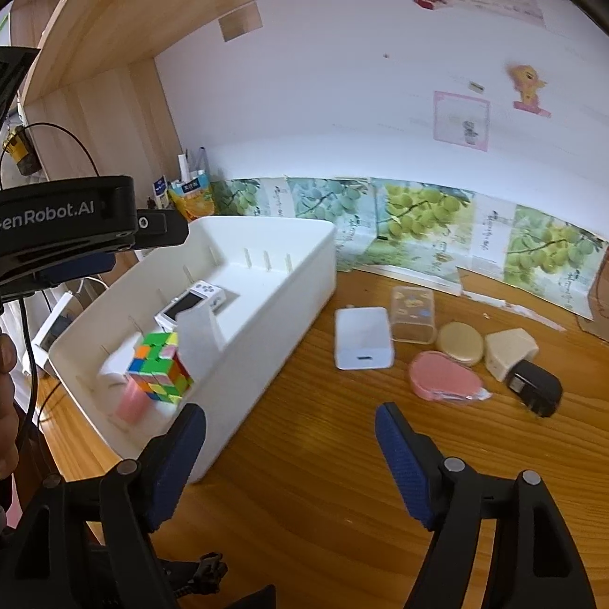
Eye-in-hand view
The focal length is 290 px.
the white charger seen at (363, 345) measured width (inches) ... 2.1
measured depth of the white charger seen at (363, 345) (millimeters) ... 259
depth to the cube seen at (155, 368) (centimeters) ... 25.0
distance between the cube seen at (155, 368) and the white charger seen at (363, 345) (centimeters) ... 19.5
